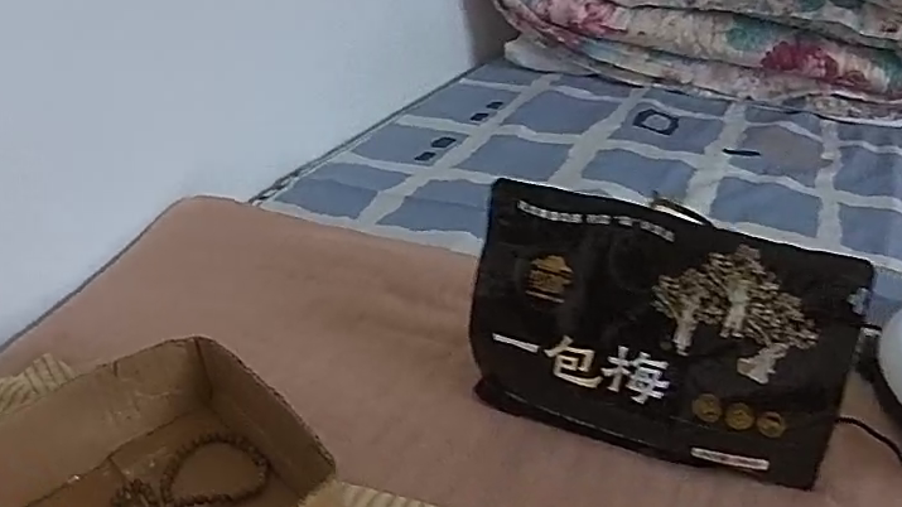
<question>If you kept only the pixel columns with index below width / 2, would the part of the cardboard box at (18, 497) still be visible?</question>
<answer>Yes</answer>
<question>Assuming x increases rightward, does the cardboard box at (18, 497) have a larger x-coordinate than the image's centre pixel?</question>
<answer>No</answer>
